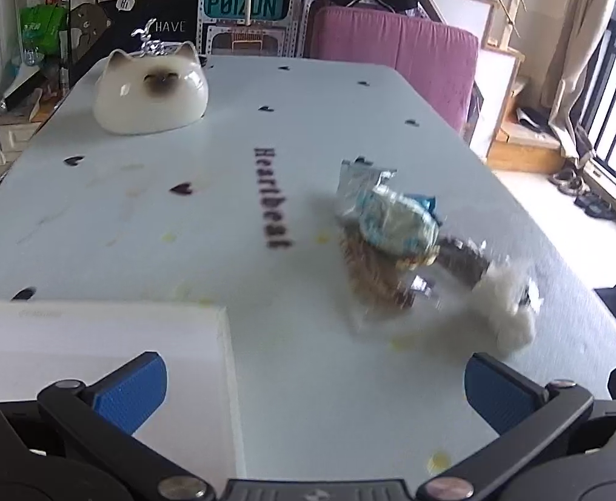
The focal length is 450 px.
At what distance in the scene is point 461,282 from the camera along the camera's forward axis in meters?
0.436

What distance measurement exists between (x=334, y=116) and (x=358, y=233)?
1.147 ft

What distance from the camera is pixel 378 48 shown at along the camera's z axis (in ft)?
5.636

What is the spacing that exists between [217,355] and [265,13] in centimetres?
176.7

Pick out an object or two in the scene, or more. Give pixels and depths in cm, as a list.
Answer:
- table (171, 148): 58.3 cm

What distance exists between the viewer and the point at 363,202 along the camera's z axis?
44.9 centimetres

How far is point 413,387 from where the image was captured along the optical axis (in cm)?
32.9

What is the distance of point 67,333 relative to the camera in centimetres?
29.2

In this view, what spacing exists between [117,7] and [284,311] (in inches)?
73.82

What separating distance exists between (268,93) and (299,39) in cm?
120.3

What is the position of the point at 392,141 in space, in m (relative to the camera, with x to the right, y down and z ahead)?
(0.132, -0.170, 0.685)

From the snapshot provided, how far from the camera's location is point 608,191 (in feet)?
7.369

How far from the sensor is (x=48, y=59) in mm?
1818

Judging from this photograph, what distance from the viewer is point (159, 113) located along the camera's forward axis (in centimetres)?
59.9

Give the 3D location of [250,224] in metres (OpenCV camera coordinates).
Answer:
(-0.059, -0.027, 0.467)

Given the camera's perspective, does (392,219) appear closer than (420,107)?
Yes

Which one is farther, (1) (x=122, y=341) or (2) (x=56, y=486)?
(1) (x=122, y=341)

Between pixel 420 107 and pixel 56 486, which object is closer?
pixel 56 486
